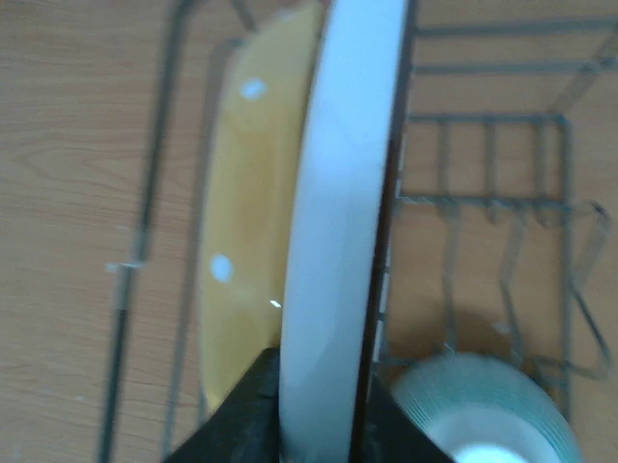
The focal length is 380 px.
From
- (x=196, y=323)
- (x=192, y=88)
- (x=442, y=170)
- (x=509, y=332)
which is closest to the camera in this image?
(x=509, y=332)

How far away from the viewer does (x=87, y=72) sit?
347mm

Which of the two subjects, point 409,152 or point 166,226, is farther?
point 166,226

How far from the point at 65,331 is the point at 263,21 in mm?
309

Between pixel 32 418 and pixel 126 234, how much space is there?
17.1cm

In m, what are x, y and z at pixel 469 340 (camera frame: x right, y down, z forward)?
(0.108, 0.071, 0.247)

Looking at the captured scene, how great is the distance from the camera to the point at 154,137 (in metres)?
0.322

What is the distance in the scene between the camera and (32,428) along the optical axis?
0.310 meters

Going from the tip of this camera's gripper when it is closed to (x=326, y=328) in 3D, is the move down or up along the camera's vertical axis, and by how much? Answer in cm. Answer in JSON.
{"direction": "up", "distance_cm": 2.1}

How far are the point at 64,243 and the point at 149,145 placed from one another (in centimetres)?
11.5

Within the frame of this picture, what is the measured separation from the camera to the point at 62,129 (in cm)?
34.5

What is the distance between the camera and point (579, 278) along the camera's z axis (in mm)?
238

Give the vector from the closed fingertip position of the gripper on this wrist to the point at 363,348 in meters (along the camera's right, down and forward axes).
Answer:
(0.007, -0.017, -0.037)

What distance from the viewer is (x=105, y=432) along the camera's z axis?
0.968 ft

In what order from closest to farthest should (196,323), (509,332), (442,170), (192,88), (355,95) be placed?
(355,95), (509,332), (442,170), (196,323), (192,88)

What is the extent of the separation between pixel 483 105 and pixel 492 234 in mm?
92

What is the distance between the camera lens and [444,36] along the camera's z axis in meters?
0.278

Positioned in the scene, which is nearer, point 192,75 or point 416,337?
point 416,337

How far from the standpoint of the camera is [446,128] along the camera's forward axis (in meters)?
0.269

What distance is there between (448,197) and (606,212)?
9.7 cm

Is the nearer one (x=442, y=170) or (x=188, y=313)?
(x=442, y=170)

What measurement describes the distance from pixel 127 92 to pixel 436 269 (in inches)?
11.82

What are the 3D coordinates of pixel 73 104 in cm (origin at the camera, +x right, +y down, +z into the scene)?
(-21.5, -11.8, 34.6)

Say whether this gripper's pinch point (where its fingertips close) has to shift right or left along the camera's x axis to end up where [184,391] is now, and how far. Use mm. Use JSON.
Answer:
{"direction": "left", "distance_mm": 93}

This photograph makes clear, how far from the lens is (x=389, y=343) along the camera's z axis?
257 mm

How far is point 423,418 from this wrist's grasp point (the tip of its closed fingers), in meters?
0.132

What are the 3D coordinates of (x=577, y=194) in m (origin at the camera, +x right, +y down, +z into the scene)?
(0.178, -0.025, 0.244)
